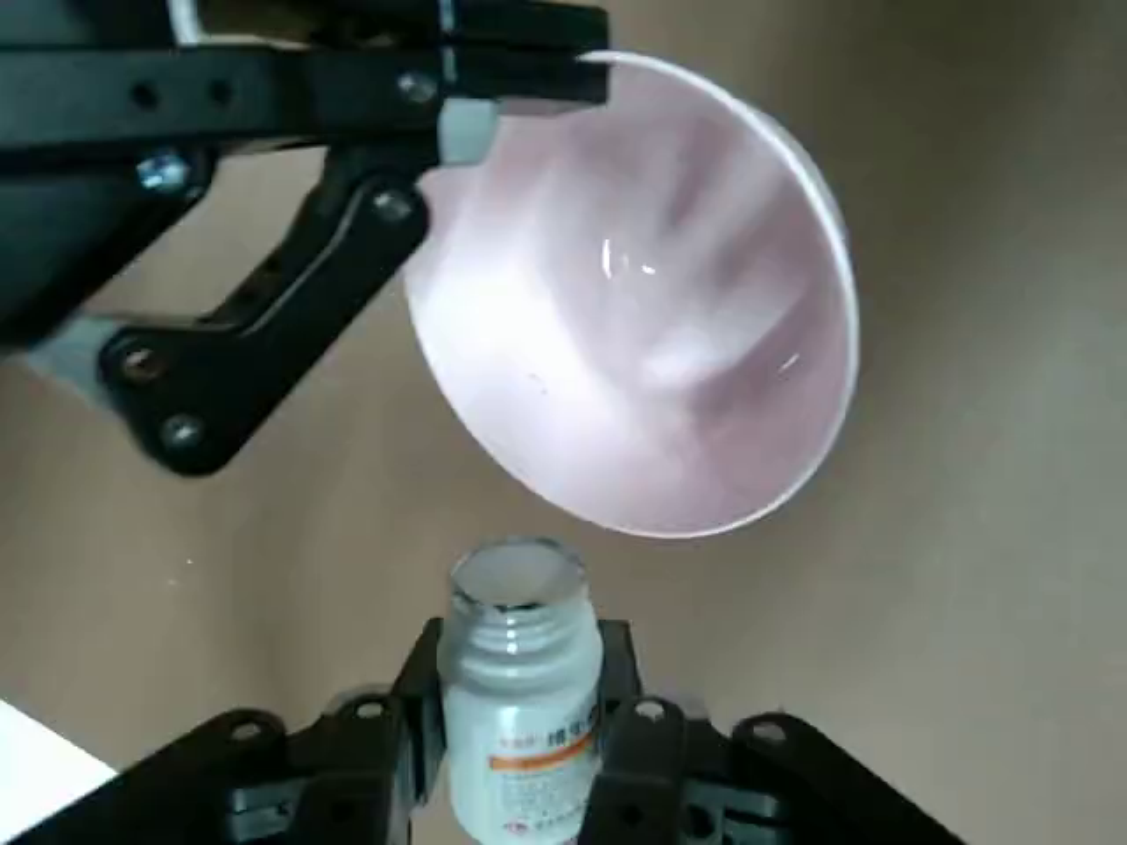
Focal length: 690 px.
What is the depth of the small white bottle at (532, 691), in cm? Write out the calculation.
Physical size: about 2.8 cm
Edge pixels: (444, 691), (596, 691)
Size in pixels = 596 - 444 = 152 px
Depth = focal length * physical size / size in pixels = 690 * 2.8 / 152 = 12.7 cm
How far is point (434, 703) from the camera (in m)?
0.123
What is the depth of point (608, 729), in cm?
11.7
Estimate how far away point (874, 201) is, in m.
0.361
